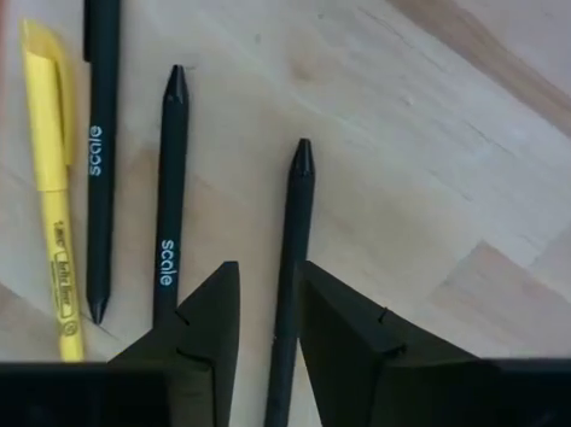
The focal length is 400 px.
Prompt: Imagine wiping the image blank with a sideways stroke beginning at the right border. Does the yellow pen seen at (53, 265) vanish ahead of the centre point?
[a] no [b] yes
Response: a

Prompt: Measuring the gap starting at the gripper and ending at the yellow pen seen at (53, 265), which direction would the ruler point, from the camera's view, left or right?
[a] left [b] right
Response: a

